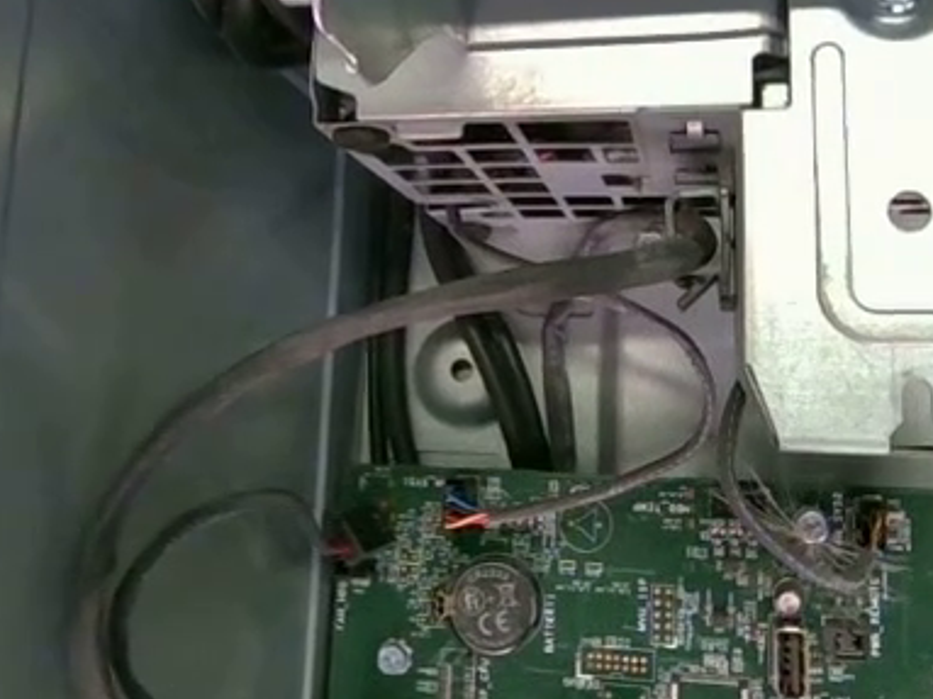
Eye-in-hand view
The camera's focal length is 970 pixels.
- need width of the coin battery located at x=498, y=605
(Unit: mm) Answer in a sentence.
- The width across the coin battery located at x=498, y=605 works out to 22mm.
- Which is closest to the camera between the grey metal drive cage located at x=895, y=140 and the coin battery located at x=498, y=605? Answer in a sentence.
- Weighing the grey metal drive cage located at x=895, y=140 against the coin battery located at x=498, y=605 for camera distance, the nearer is the grey metal drive cage.
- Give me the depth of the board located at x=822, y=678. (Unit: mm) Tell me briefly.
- The scene depth at the board located at x=822, y=678 is 205mm.
